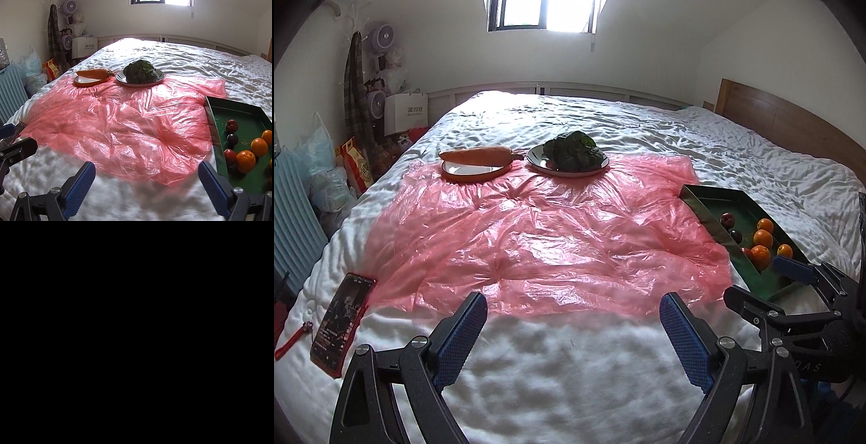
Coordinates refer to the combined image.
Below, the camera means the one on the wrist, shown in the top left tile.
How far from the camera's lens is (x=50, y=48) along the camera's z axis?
153.4cm

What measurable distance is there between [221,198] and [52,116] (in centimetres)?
40.9

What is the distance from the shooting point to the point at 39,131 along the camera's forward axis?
0.924 feet

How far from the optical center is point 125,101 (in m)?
0.376

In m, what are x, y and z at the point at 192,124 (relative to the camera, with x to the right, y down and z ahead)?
(0.120, 0.028, 0.268)

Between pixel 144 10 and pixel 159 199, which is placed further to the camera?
pixel 144 10

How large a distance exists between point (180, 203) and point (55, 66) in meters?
2.043

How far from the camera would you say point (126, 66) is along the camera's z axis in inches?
26.09

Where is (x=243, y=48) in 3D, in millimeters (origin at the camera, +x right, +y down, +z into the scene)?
(1672, -1076, 1455)

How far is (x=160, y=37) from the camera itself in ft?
5.991

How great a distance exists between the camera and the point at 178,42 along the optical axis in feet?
5.919

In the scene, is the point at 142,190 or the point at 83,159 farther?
the point at 83,159

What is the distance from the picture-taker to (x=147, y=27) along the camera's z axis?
5.833 feet

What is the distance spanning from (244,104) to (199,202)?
0.348m

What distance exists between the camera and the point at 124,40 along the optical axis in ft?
4.189

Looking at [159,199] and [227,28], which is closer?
[159,199]

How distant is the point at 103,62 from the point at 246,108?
73.4cm
